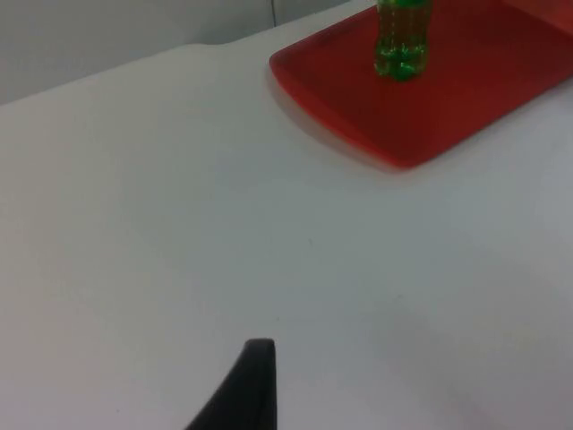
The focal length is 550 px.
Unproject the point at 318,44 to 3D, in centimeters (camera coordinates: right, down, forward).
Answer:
(3.7, -23.2, 71.1)

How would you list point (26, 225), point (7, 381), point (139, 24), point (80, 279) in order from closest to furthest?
1. point (7, 381)
2. point (80, 279)
3. point (26, 225)
4. point (139, 24)

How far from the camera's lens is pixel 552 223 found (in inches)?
19.70

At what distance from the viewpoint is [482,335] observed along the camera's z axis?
434 millimetres

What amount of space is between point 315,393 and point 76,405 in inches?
7.18

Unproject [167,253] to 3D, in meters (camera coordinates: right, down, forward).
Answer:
(-0.114, 0.026, 0.514)

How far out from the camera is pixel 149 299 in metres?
0.481

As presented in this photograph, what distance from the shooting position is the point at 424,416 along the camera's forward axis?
39.6 cm

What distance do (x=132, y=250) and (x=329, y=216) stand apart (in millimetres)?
190

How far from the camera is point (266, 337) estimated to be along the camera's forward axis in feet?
1.469

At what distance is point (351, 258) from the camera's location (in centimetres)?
49.3

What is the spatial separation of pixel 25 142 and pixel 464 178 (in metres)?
0.487

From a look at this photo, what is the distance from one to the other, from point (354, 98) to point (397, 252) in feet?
0.729

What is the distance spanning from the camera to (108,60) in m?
0.713

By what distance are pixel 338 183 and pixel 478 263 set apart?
0.514 ft

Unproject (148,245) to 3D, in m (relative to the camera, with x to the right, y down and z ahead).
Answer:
(-0.134, 0.019, 0.522)

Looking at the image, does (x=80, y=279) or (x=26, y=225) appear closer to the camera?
(x=80, y=279)

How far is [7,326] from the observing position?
474 millimetres

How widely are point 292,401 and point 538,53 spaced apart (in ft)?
1.693

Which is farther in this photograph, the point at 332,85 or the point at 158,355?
the point at 332,85

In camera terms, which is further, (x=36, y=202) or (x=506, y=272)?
(x=36, y=202)

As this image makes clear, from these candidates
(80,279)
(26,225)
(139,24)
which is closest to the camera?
(80,279)

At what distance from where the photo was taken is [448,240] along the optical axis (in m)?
0.497
